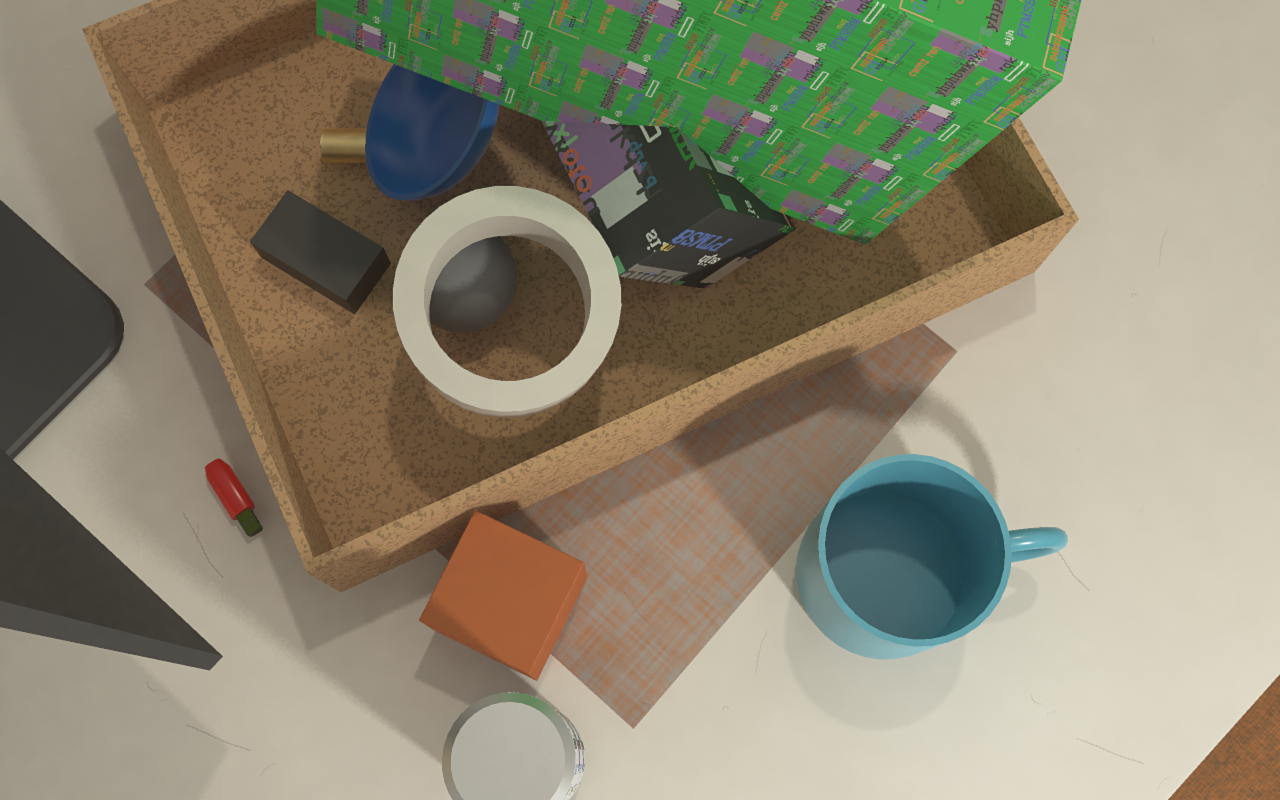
The camera is separated from the bowl at <424, 135> by 0.726 m.
In this image, the depth of the block at <321, 252> is roughly 0.706 m.
The range from the camera to pixel <1145, 481> is 0.707 m.
Straight-line distance, the bowl at <424, 135> to the mug at <910, 557>: 0.334 m.
The distance between the lens and the mug at <910, 557> is 0.692 m.
Behind pixel <968, 334>, at a greater camera distance, sits pixel <1247, 728>, by 0.727 m.
The distance from the block at <321, 252> to pixel <1063, 353> is 0.391 m.
Taking depth into account, pixel <935, 414> and pixel <1145, 481> are 0.112 m apart.
